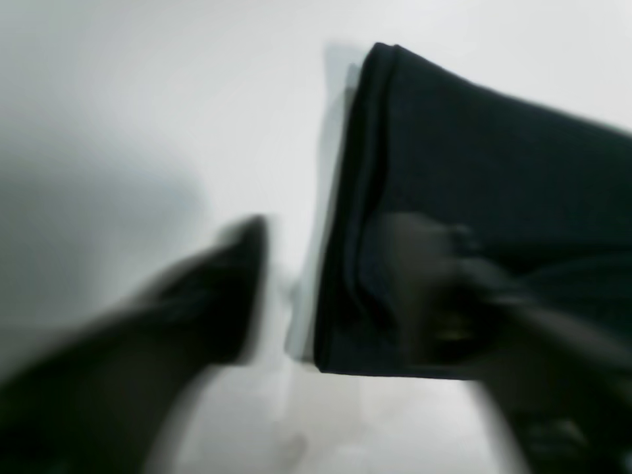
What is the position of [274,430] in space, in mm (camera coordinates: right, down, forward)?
(-20, 98, 181)

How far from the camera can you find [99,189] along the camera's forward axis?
17.5 cm

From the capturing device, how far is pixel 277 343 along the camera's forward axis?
181 millimetres

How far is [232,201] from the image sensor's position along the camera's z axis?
184 mm

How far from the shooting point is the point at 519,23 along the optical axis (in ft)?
0.663

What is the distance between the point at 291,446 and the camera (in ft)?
0.596

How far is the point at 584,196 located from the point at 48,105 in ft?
0.867

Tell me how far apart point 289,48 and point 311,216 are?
89 millimetres

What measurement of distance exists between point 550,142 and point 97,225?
0.747 feet

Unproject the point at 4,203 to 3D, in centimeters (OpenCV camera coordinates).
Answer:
(-13.9, -1.5, 16.8)

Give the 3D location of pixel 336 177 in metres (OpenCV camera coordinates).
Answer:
(0.010, -0.030, 0.180)

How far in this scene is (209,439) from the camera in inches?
6.98

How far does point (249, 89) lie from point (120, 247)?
0.100 m

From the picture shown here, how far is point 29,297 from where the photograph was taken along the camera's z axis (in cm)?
17.0

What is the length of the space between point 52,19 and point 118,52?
3.0cm

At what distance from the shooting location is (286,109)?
0.615ft

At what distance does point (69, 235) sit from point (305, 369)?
129mm

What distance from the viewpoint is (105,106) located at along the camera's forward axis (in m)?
0.174
